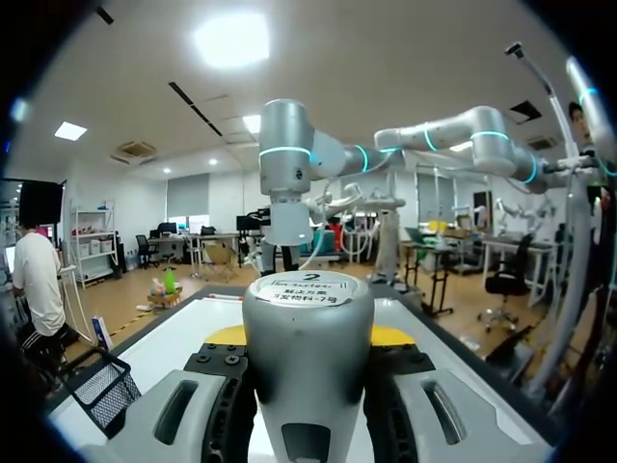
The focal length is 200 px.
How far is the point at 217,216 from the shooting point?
4.791m

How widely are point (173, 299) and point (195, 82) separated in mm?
2621

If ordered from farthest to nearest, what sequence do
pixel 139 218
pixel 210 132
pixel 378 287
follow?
pixel 139 218 → pixel 210 132 → pixel 378 287

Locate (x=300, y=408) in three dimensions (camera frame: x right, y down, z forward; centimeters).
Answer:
(-0.5, 6.7, 6.0)

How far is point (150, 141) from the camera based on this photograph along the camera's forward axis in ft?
8.255

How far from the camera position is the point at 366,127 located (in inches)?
122.24

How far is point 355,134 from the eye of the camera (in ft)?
11.168

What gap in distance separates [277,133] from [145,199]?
5836mm

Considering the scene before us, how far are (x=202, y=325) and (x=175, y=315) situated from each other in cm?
10.2

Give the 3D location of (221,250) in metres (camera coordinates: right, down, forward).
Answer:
(-1.568, 0.194, 3.215)

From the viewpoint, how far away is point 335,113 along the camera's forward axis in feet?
8.754

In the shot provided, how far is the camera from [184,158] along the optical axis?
11.957 ft

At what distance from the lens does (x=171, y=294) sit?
2031mm

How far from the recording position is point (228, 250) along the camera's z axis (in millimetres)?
3240

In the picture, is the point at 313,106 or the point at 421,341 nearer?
the point at 421,341

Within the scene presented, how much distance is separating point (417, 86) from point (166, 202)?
6.260 metres

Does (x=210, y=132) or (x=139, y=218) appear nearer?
(x=210, y=132)

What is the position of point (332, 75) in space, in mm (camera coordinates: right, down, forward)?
(207, -1837, 1751)

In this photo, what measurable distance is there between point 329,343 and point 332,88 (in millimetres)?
2731

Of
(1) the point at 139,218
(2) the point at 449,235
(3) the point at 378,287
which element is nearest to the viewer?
(3) the point at 378,287

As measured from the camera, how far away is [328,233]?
164.1 centimetres

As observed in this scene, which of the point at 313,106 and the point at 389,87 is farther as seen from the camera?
the point at 313,106

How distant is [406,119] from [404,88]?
0.862 metres
